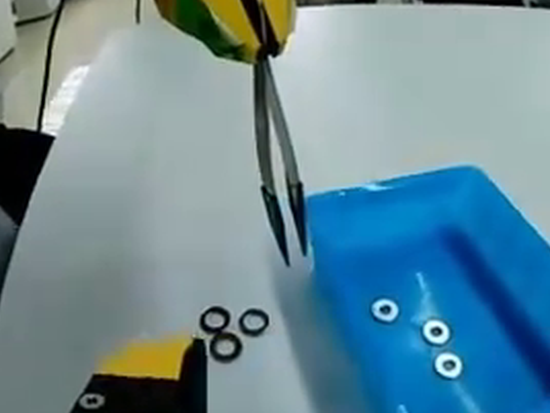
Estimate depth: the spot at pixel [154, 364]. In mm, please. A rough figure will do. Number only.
92
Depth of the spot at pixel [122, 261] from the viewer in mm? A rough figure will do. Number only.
293
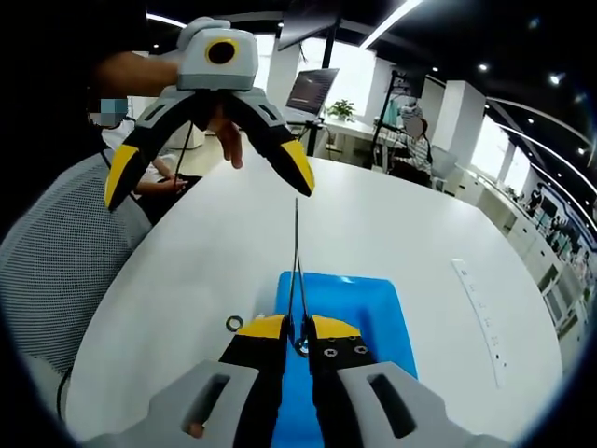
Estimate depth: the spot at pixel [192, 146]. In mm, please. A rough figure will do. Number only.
2771
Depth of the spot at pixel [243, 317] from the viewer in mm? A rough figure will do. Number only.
190
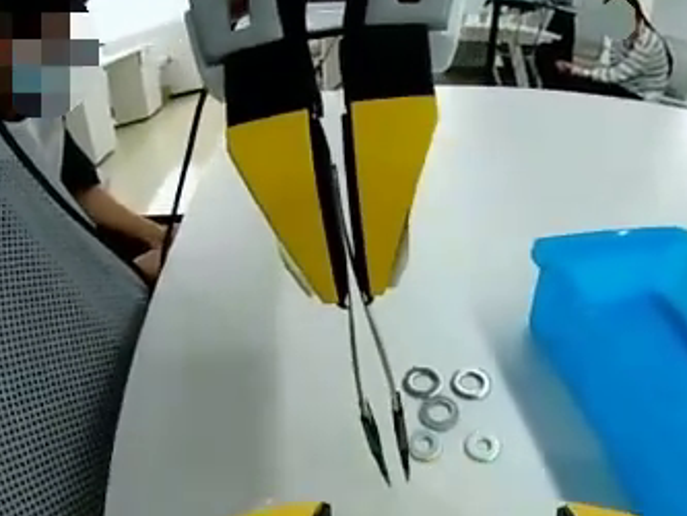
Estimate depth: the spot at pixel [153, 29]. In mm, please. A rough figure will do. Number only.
3707
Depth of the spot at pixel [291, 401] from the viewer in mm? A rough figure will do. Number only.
204
